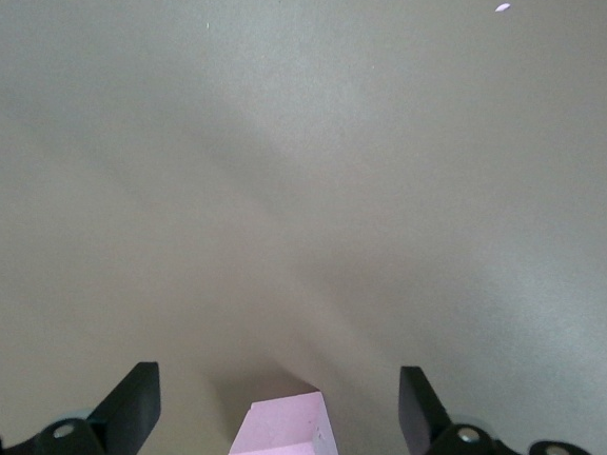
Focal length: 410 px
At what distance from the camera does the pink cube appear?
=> About 27.9 cm from the camera.
